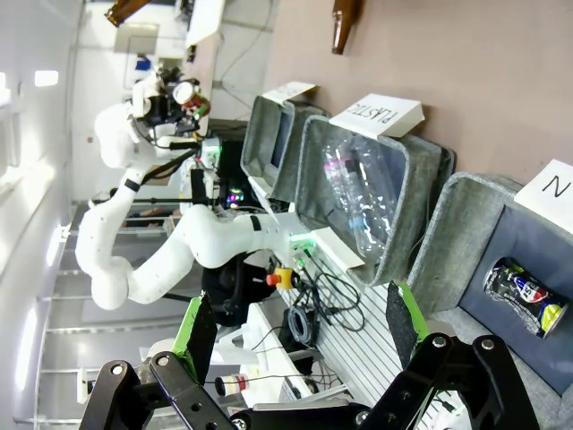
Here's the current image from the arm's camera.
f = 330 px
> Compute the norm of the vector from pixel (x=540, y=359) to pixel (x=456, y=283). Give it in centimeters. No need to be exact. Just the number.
14
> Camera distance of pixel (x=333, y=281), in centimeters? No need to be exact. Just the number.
86
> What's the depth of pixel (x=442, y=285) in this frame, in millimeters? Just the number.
358
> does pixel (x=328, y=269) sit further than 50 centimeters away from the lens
yes
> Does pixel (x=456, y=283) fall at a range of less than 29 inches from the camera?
yes
